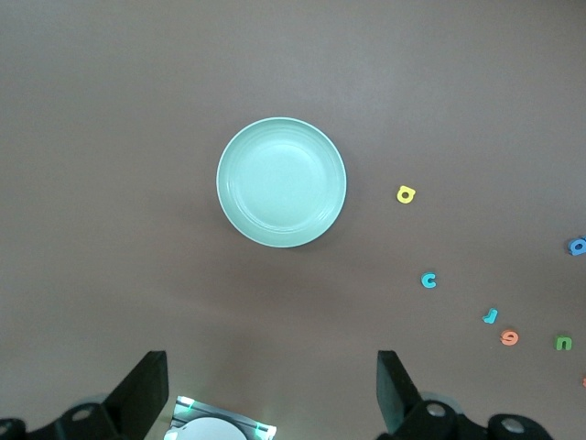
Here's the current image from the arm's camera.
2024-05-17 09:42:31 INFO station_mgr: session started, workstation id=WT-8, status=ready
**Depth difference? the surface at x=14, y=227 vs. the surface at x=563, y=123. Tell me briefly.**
Depth-wise, the surface at x=14, y=227 exceeds the surface at x=563, y=123 by 0.093 m.

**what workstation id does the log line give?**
WT-8

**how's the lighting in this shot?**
it's fairly soft and a bit dim, with a faint shiny glare near the bottom.

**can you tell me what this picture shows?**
it's a top-down view of a gray-brown surface with an empty light teal plate, some small colorful letter-shaped pieces off to the right, and dark gripper parts along the bottom edge.

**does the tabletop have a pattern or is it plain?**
plain, no obvious pattern

